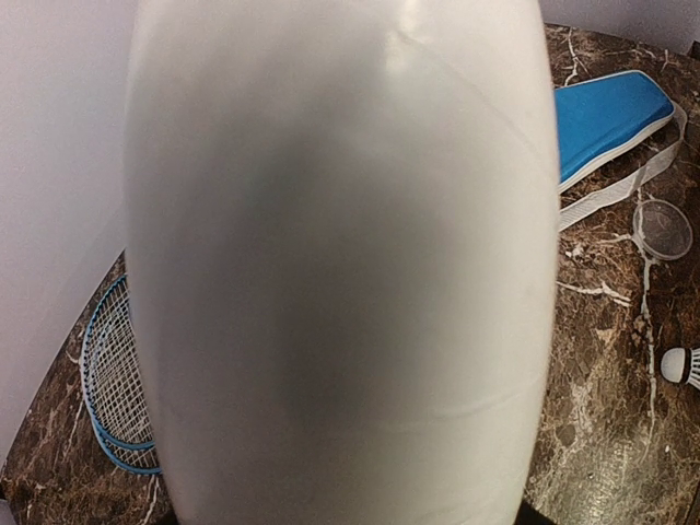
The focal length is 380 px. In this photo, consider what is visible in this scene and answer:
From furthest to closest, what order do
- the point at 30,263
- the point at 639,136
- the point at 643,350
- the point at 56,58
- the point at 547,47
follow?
the point at 547,47, the point at 30,263, the point at 56,58, the point at 639,136, the point at 643,350

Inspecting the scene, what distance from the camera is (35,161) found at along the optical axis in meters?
0.369

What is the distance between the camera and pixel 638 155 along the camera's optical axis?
30.6 centimetres

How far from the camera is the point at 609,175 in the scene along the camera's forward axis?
308 mm

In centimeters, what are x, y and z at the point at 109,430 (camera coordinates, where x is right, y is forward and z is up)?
(-25.3, 33.1, -18.3)

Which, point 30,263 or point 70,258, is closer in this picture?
point 30,263

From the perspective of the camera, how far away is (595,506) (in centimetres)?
18.2

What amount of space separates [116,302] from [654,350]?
1.913 ft

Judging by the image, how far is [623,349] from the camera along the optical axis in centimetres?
23.0

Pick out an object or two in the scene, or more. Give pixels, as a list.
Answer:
- tube [339,263]

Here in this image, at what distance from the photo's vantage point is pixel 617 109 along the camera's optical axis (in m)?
0.313

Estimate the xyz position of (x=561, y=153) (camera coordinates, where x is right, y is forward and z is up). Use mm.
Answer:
(215, 311, 107)

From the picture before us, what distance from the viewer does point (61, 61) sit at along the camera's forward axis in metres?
0.348

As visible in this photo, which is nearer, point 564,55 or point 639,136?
point 639,136

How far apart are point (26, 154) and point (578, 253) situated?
0.634 m

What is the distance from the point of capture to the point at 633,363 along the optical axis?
221 millimetres

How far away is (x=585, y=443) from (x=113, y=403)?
45.7 cm

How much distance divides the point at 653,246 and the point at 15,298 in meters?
0.755
